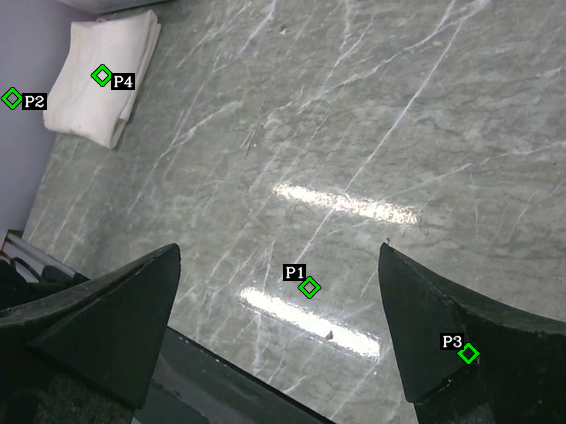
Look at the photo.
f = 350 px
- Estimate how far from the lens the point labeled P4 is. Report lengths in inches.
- about 24.3 inches
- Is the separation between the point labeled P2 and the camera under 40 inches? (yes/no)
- yes
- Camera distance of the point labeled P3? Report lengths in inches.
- about 2.9 inches
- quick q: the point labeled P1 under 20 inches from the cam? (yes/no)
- yes
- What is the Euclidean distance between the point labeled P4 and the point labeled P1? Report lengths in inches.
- about 21.5 inches
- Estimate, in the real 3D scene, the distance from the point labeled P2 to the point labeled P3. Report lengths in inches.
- about 34.4 inches
